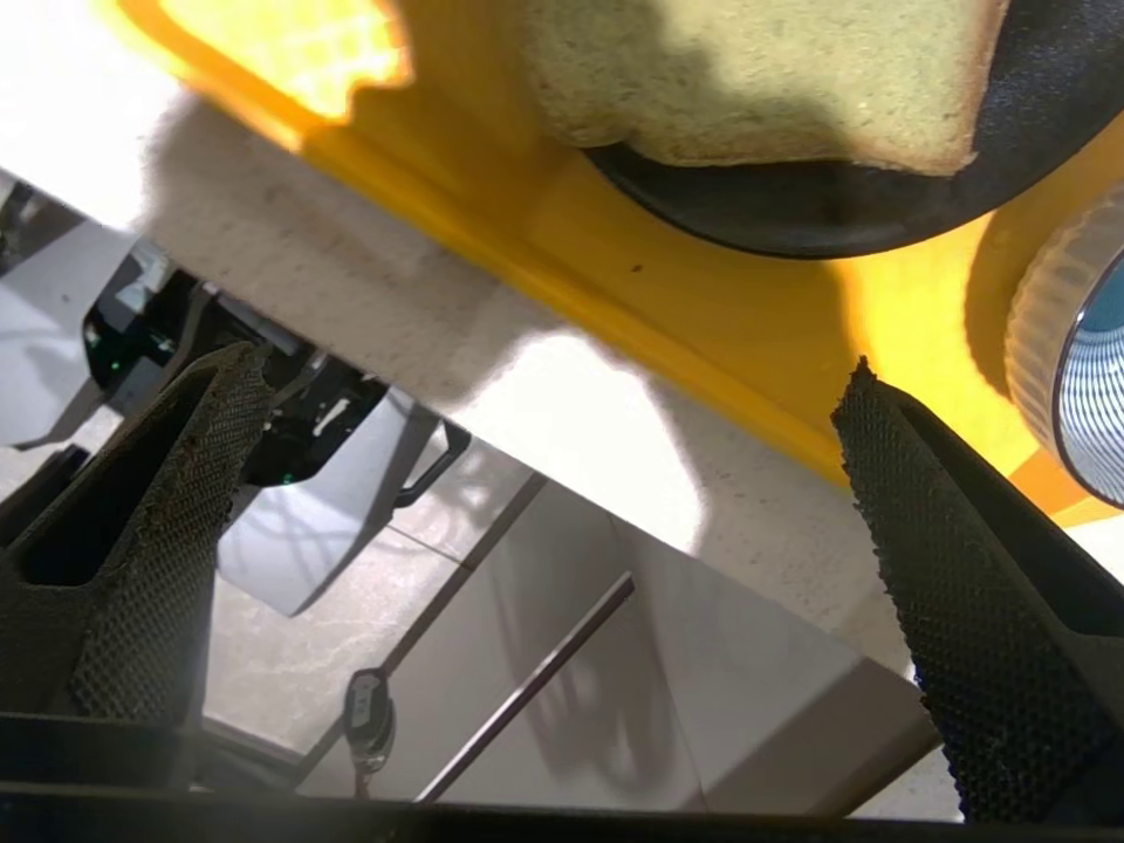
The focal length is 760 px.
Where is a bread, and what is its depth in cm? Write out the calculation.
Location: (728, 83)
Edges: (532, 87), (985, 87)
Size in pixels = 985 - 532 = 453 px
True size ≈ 12.8 cm
Depth = focal length * true size / size in pixels = 760 * 12.8 / 453 = 21.5 cm
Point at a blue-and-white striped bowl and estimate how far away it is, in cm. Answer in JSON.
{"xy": [1118, 306], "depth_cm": 26.4}
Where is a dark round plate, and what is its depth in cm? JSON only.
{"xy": [1082, 48], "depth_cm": 21.5}
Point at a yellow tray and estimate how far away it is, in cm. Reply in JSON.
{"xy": [375, 83], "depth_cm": 22.8}
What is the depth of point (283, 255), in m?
0.254
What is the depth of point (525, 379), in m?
0.279
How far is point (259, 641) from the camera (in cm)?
139.0
